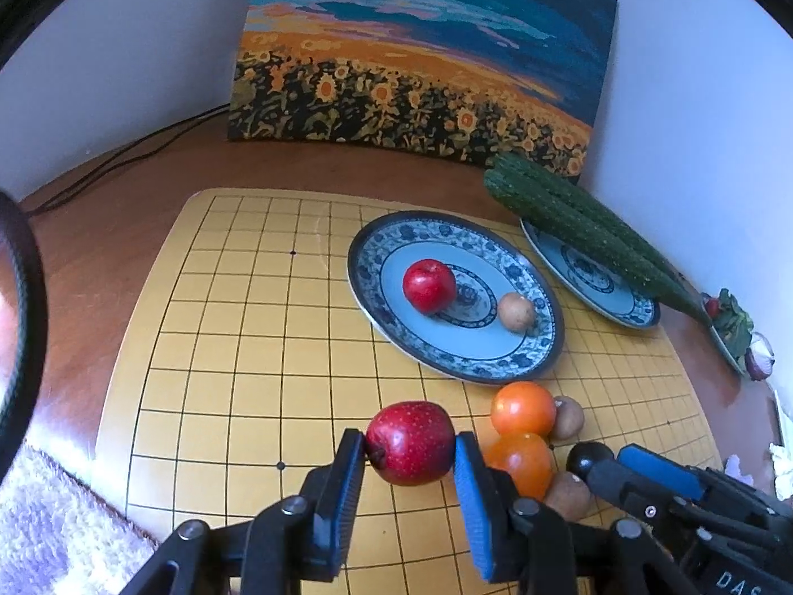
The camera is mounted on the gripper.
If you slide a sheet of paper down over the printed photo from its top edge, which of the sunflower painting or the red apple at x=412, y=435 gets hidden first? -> The sunflower painting
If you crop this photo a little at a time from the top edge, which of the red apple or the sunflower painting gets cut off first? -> The sunflower painting
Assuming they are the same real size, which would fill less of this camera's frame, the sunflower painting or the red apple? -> The sunflower painting
